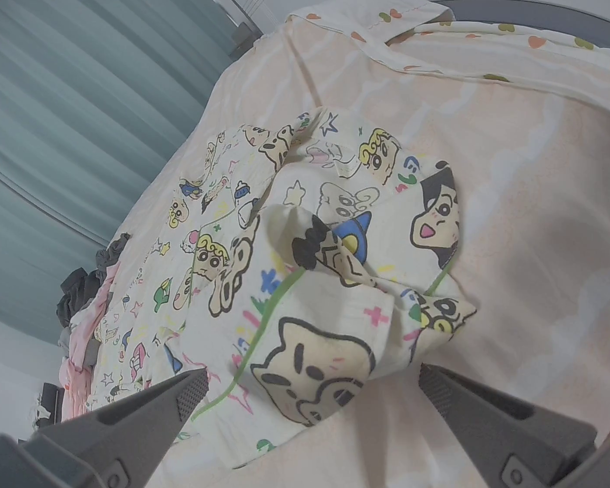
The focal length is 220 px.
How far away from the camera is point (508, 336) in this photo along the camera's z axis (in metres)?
0.068

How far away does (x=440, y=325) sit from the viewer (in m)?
0.073

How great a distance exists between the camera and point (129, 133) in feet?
3.635

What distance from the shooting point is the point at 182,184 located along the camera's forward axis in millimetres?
346

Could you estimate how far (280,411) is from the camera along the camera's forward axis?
7.7 cm

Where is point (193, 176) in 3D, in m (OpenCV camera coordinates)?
(-0.231, -0.144, 0.435)

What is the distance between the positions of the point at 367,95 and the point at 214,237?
20.3 cm

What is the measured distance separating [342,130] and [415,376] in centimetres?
18.5

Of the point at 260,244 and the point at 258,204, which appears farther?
the point at 258,204

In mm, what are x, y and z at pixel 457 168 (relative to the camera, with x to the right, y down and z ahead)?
(92, -47, 117)

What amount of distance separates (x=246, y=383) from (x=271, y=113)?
0.299 metres

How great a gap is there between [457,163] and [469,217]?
39mm

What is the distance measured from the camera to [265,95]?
11.20 inches

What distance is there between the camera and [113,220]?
1.313m

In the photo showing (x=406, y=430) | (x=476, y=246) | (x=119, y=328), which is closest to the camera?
(x=406, y=430)

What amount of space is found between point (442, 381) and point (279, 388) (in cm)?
5.9

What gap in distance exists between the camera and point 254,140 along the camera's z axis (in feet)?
0.818

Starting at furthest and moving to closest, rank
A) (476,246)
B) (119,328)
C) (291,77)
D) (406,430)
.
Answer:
(119,328)
(291,77)
(476,246)
(406,430)

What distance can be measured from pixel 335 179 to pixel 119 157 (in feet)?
5.378

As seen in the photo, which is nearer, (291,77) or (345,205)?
(345,205)

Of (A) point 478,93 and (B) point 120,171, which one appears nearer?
(A) point 478,93

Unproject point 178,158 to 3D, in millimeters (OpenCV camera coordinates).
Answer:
(-531, -364, 847)

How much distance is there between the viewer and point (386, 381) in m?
0.085
